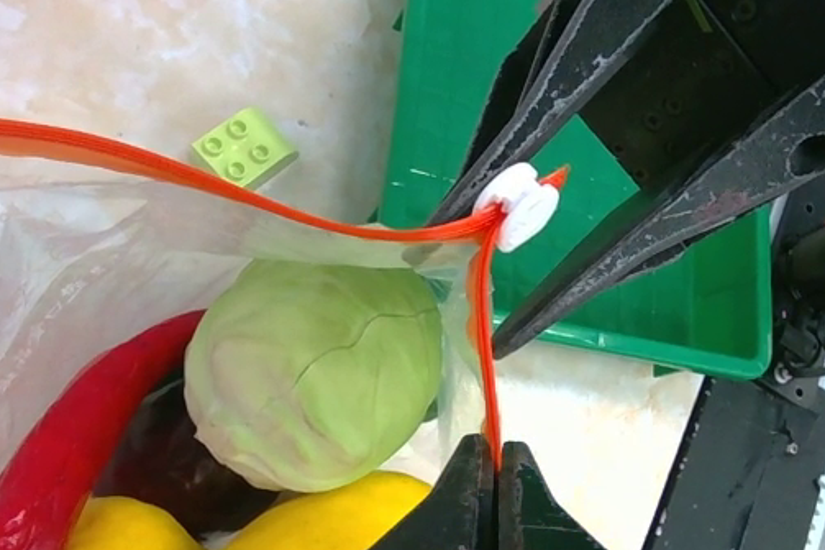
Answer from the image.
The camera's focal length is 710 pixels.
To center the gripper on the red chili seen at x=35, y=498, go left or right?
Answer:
left
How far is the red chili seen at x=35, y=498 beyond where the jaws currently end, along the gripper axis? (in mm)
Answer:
25mm
